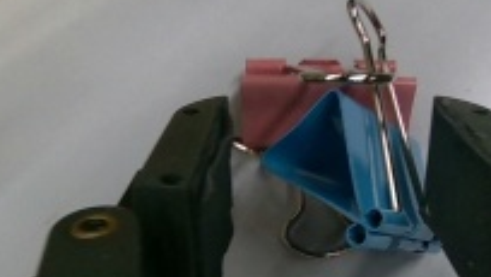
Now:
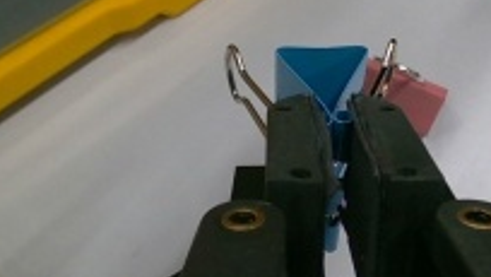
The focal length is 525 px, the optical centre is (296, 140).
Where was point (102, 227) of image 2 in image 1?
[8, 180]
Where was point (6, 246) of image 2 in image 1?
out of view
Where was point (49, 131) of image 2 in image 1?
out of view
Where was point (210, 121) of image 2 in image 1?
[172, 33]
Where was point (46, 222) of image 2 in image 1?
out of view
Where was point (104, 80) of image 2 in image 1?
out of view
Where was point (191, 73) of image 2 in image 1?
out of view
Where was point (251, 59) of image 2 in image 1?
out of view
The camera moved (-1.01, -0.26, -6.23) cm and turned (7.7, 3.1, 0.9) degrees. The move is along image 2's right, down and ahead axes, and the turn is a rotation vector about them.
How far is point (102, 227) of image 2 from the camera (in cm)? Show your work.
Same point in image 1: (8, 180)
Lens distortion: small
With the camera's turn undone = (8, 180) rotated by (-7.7, -3.1, -0.9) degrees = (-35, 260)
Parallax in x = -35 - 102 = -137 px
Pixels from centre = -35 - 296 = -331 px
Depth = (focal length × move right - pixels from centre × move ahead) / parallax = (525 × (-1.01) - (-331) × (-6.23)) / (-137) = (-530.25 - 2062.13) / (-137) = -2592.38 / (-137) = 18.9 cm
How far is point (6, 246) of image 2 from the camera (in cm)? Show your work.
Same point in image 1: out of view, so can't triangulate
Estimated depth ≈ 18.1 cm
